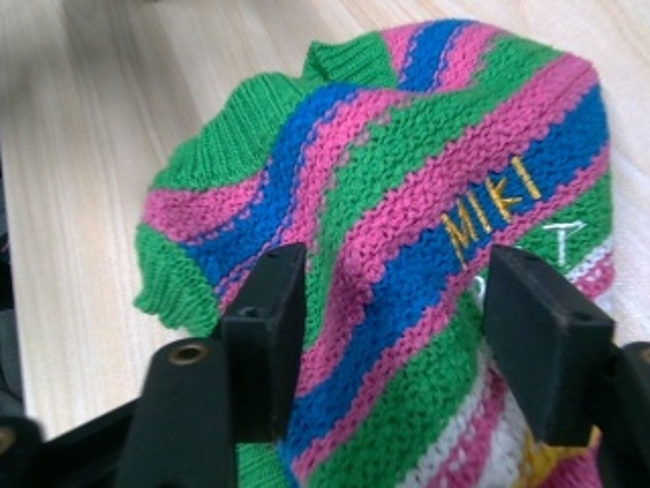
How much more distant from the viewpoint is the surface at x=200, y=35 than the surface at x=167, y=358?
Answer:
16 cm
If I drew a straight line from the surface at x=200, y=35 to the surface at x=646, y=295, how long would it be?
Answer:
22 cm
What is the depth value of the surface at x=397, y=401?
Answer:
8 cm
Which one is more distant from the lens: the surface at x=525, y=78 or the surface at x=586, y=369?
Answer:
the surface at x=525, y=78
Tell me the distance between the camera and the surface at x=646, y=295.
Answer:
12 cm
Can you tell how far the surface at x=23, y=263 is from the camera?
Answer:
20 cm
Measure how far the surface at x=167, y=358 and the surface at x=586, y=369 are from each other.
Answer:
6 cm
